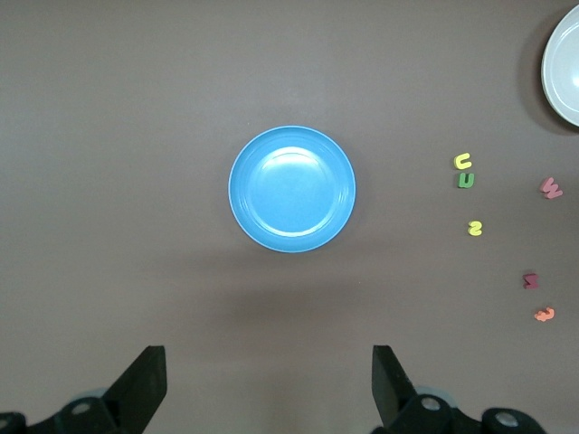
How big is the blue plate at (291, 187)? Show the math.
Actual size ~ 19.8 cm
Edge pixels: (228, 189), (355, 189)
Size in pixels = 355 - 228 = 127 px
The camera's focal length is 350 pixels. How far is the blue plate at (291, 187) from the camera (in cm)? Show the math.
Depth = focal length * actual size / size in pixels = 350 * 19.8 / 127 = 54.6 cm
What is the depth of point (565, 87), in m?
0.542
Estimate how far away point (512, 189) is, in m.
0.576
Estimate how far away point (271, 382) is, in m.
0.615
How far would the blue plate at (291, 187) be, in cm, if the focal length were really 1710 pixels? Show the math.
Depth = focal length * actual size / size in pixels = 1710 * 19.8 / 127 = 266.6 cm
